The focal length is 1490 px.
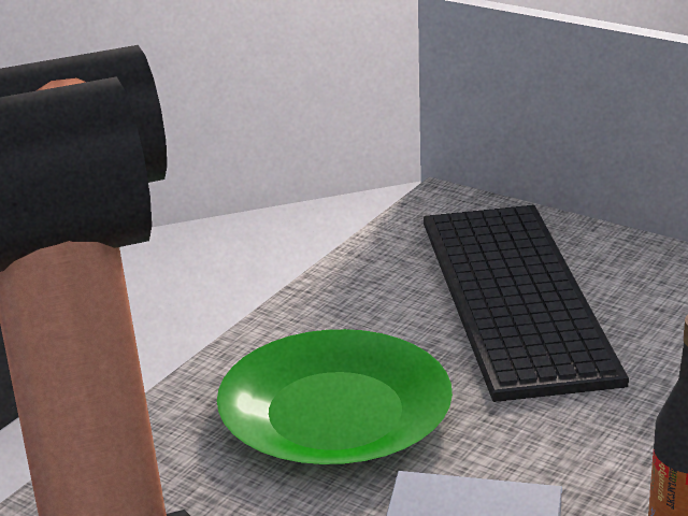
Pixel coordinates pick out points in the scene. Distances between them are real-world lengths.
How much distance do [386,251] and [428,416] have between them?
1.121ft

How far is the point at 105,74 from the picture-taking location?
40.95 inches

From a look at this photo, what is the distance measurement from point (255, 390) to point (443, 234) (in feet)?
1.129

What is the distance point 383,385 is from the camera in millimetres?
1430

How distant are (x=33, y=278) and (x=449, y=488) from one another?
0.516 meters

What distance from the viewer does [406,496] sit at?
125.0cm

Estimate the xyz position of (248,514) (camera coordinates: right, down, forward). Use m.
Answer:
(-0.081, 0.220, 1.275)

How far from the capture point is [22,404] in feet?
2.917

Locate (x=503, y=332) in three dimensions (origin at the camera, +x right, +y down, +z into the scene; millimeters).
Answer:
(158, 74, 1479)

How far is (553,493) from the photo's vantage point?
124.6 centimetres

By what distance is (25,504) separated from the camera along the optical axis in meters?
1.298

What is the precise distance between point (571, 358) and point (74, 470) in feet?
2.207

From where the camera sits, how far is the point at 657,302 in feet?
5.082

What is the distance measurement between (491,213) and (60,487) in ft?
2.937

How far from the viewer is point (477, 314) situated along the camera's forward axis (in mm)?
1510

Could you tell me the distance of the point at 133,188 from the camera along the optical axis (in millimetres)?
847

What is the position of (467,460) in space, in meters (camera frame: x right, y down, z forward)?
(0.109, 0.180, 1.330)
